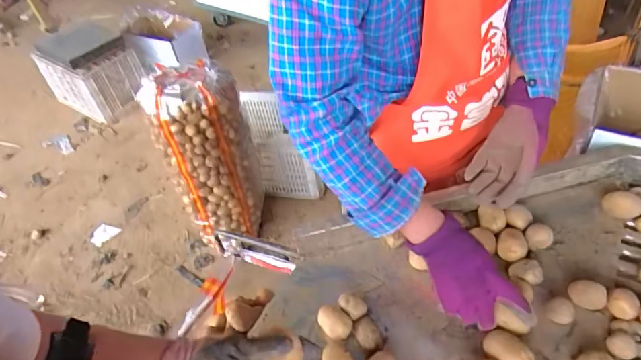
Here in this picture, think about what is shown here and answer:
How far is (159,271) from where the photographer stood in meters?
1.679

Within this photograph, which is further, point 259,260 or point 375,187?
point 259,260

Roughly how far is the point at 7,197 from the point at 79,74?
760mm

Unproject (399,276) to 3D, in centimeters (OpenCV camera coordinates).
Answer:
(12.3, 14.9, 66.1)

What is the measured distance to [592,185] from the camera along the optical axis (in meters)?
0.713

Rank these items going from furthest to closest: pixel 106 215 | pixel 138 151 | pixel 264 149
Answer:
pixel 138 151 > pixel 106 215 > pixel 264 149

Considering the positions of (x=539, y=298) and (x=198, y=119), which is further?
(x=198, y=119)

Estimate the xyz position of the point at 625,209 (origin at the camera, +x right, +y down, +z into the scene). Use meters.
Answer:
(0.459, 0.044, 0.638)

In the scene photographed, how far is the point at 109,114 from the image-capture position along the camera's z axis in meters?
2.645

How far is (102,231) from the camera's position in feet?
6.168

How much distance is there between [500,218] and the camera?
663mm

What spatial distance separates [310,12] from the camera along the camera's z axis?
472 mm

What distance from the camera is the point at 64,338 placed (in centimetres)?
40.5

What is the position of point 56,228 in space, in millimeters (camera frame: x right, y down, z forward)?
(-1176, 217, 1940)

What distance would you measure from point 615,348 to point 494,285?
16.4cm

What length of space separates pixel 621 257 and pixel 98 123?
2695 millimetres

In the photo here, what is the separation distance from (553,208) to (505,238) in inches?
4.95

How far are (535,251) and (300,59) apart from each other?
0.448 m

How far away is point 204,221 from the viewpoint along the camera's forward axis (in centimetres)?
159.7

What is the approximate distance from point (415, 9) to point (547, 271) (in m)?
0.424

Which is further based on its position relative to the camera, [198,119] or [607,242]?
[198,119]

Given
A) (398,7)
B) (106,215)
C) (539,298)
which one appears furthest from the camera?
(106,215)

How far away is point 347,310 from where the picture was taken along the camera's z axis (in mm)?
601
